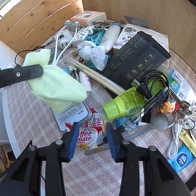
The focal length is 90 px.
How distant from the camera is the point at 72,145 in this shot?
0.08 metres

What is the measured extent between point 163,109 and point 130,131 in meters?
0.07

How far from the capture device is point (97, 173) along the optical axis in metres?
0.14

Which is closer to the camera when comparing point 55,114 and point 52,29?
point 55,114

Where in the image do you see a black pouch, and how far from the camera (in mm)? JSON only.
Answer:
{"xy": [135, 65], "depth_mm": 146}

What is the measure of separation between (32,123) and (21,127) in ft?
0.23

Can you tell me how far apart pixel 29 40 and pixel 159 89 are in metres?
0.47

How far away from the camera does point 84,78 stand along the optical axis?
0.18 m

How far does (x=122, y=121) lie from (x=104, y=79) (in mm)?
81

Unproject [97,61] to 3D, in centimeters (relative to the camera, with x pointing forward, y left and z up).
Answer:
(15.9, 0.0, 6.6)

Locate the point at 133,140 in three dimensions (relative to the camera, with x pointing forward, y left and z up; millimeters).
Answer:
(146, -64, -76)

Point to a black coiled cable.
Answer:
(153,86)

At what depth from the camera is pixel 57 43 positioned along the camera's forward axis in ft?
0.73

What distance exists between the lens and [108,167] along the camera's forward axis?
0.459 ft

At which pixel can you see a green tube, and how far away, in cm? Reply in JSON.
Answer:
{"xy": [125, 102], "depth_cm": 13.7}

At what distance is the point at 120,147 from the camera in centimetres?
7.3

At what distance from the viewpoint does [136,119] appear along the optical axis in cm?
12.5

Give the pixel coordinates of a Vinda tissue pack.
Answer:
[181,158]

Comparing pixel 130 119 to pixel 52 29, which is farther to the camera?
pixel 52 29

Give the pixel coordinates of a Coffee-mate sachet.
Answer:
[87, 138]

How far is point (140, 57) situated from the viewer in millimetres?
142

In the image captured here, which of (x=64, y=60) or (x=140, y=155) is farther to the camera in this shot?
(x=64, y=60)
